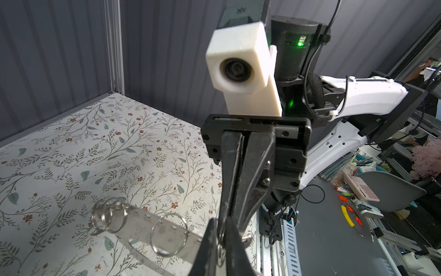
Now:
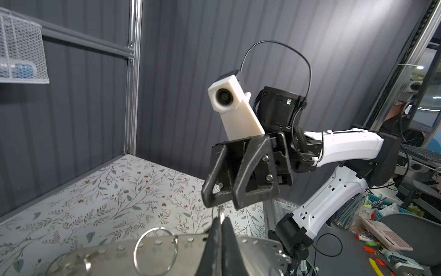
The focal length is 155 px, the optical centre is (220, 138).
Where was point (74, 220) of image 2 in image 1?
[65, 158]
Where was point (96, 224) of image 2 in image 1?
[89, 163]
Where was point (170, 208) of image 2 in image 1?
[165, 152]
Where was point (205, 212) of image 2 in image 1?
[200, 158]
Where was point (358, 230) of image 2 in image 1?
[338, 183]
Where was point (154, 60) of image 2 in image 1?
out of view
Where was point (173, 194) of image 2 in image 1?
[168, 139]
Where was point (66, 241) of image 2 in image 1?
[61, 178]
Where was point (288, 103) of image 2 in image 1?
moved
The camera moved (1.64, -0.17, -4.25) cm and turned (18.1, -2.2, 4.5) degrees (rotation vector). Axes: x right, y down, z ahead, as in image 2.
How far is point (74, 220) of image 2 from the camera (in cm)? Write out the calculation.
Match in image 1: (65, 158)
Lens distortion: small, but non-square pixels can throw off triangulation
Depth by eye ≈ 44.0 cm
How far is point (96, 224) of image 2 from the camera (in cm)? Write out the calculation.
Match in image 1: (89, 163)
Lens distortion: small, but non-square pixels can throw off triangulation
Depth by eye ≈ 44.7 cm
